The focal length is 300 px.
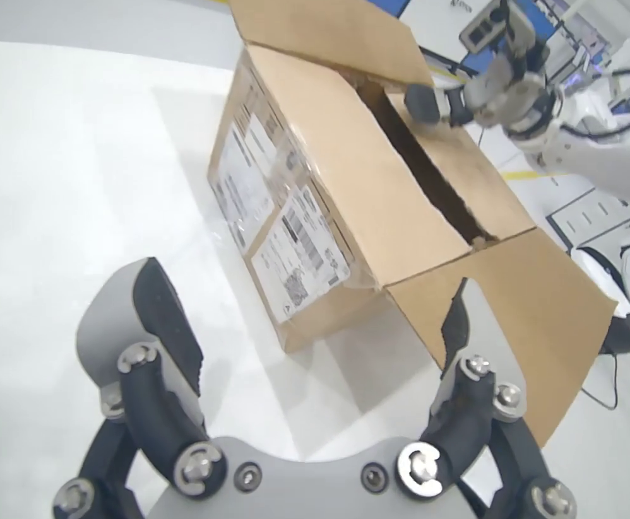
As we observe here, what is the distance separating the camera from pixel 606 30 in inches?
149.80

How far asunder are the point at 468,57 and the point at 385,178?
4161 millimetres

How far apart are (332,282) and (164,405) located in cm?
15.8

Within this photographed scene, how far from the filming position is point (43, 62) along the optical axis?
32.7 cm

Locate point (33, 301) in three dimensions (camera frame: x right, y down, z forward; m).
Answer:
(-0.222, 0.033, 0.224)

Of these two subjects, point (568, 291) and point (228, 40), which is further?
point (228, 40)

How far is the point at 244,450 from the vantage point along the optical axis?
0.201 feet

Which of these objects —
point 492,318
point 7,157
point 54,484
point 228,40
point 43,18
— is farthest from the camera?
point 228,40

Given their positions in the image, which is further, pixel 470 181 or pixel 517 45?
pixel 470 181

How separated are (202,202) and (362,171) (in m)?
0.199

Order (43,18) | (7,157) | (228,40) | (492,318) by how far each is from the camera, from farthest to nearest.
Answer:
(228,40) → (43,18) → (7,157) → (492,318)

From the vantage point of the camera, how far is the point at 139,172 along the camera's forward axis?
32.7 centimetres

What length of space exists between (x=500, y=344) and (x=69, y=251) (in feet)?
1.047

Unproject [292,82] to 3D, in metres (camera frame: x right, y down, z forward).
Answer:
(-0.019, -0.147, 0.250)

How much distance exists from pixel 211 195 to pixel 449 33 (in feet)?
12.373

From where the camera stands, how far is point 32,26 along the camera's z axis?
3.535 feet

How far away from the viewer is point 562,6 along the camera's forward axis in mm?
3816

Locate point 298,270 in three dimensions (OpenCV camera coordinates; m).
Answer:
(-0.014, 0.009, 0.252)

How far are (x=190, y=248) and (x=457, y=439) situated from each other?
30.1cm

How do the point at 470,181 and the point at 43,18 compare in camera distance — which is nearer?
the point at 470,181

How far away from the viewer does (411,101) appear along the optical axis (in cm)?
33.4

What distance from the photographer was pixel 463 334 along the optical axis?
0.097 m

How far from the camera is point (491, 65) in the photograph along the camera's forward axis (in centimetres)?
30.4
